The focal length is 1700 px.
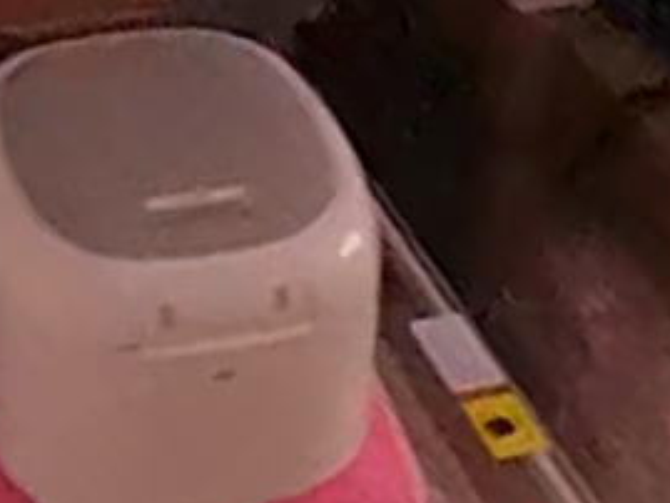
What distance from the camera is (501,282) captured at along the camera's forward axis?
1922mm

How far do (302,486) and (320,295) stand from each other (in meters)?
0.150

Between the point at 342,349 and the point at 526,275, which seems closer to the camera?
the point at 342,349

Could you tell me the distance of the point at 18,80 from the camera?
0.962 metres

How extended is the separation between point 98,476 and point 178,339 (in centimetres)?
12.8

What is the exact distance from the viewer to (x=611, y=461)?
190.8cm

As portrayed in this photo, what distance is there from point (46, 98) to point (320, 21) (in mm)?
962

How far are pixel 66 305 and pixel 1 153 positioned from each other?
13.5cm

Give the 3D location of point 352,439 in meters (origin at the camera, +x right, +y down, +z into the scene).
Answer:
(0.010, 0.111, 1.008)

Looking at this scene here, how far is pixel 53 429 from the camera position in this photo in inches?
38.64

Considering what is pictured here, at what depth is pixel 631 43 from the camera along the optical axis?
2.044 m

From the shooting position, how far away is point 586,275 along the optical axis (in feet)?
6.260

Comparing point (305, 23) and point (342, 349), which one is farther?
point (305, 23)

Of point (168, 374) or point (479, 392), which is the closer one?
point (168, 374)

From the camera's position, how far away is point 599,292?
191.0cm

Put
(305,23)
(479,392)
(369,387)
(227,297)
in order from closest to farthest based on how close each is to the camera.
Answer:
1. (227,297)
2. (369,387)
3. (479,392)
4. (305,23)

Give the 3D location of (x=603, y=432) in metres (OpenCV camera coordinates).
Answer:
(0.298, 0.200, 1.915)

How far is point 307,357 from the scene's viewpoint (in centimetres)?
94.9

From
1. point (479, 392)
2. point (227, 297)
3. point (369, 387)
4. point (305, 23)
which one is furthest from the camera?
point (305, 23)

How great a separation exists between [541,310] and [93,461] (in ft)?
3.282

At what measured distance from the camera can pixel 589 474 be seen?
1.914 metres

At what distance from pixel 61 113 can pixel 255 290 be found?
18.4 centimetres

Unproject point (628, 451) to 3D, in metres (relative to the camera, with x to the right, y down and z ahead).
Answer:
(0.323, 0.221, 1.907)
